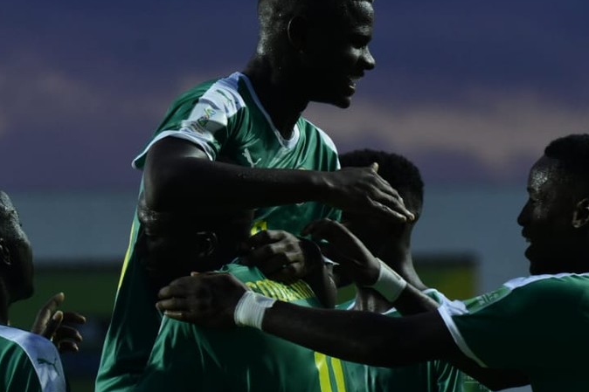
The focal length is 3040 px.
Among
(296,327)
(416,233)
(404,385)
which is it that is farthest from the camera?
(416,233)

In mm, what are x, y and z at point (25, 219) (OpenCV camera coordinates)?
(-6052, 531, 68364)

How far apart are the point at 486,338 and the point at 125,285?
5.00ft

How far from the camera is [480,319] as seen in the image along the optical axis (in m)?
9.51

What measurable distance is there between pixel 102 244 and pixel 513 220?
9.29 meters

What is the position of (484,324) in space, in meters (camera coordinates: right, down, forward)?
(0.59, 0.40, 9.49)

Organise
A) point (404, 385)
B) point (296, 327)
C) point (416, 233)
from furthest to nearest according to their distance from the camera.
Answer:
point (416, 233), point (404, 385), point (296, 327)

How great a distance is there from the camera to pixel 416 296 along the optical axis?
37.1 ft

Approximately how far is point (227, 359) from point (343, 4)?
1707mm

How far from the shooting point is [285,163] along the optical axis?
35.5 feet

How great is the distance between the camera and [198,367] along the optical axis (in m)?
9.25

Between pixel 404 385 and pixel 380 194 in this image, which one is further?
pixel 404 385

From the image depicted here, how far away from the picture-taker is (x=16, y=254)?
10.1m

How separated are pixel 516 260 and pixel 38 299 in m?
10.6

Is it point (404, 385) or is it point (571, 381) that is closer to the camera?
point (571, 381)

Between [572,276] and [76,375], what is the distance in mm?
56485

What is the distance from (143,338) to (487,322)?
1.37 meters

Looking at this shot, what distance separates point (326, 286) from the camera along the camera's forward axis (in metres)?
10.5

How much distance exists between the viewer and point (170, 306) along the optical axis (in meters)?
9.25

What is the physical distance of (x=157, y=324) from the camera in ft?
33.9

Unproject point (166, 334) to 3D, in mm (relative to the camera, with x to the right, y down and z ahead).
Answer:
(-397, 431, 9412)

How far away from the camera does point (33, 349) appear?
9.43 meters
